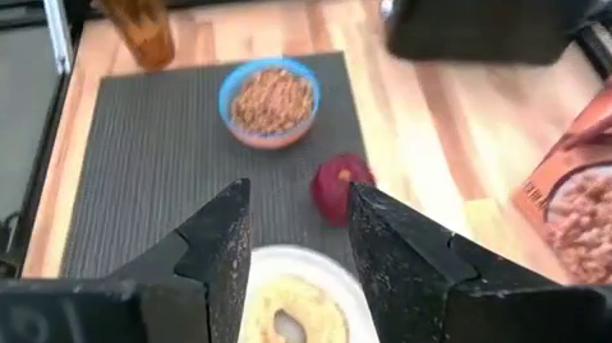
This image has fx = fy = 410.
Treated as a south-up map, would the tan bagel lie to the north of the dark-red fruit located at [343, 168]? yes
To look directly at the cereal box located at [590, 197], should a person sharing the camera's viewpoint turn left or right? right
